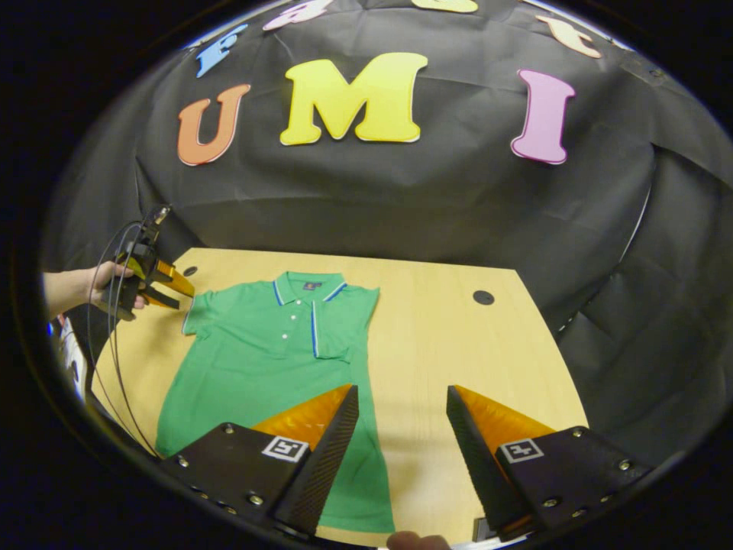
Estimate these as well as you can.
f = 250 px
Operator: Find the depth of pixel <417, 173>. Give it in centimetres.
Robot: 52.8 cm
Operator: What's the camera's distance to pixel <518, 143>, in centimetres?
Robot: 41.6 cm
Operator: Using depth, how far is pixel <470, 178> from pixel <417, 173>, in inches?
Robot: 5.1 in
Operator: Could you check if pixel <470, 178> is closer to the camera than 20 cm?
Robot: nope
